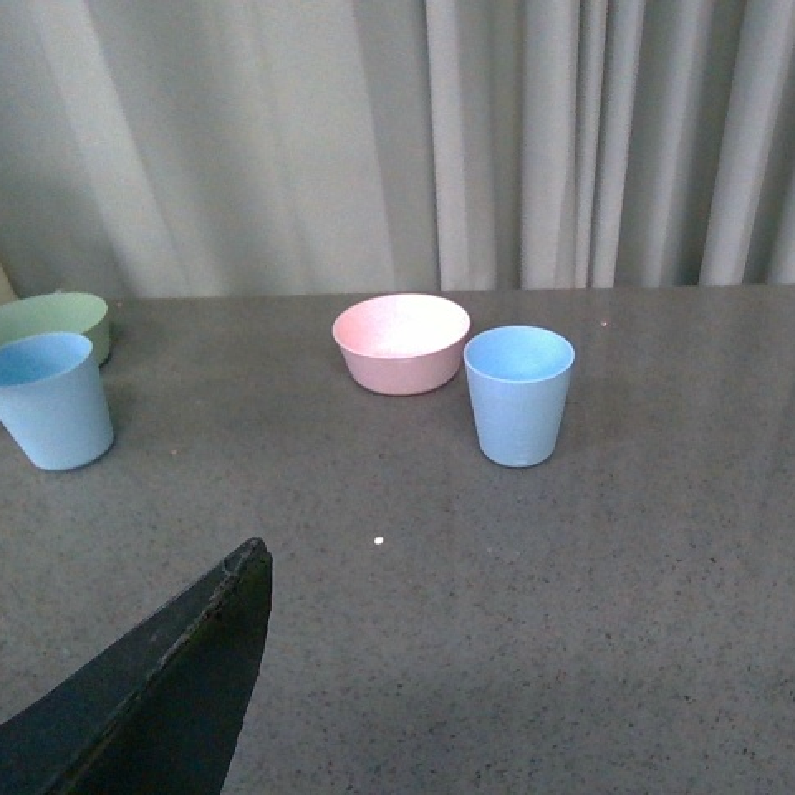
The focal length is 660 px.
From the tips of the fingers, how far is it to the blue cup at (517, 365)?
a: 40.3 cm b: 9.2 cm c: 19.3 cm
a
